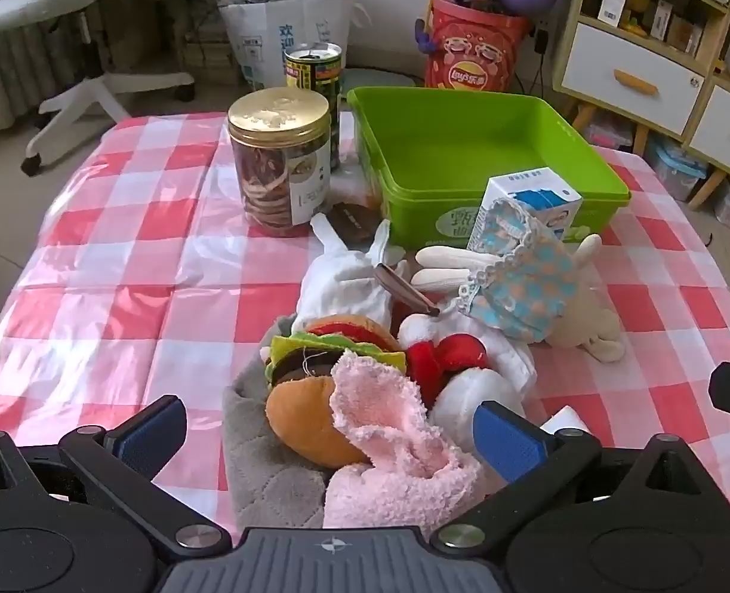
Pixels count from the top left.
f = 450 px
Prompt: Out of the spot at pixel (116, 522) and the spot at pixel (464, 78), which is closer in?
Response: The spot at pixel (116, 522)

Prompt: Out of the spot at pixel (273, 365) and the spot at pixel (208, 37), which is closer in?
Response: The spot at pixel (273, 365)

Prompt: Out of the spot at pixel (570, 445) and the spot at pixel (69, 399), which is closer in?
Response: The spot at pixel (570, 445)

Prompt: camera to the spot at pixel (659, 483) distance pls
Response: 8 cm

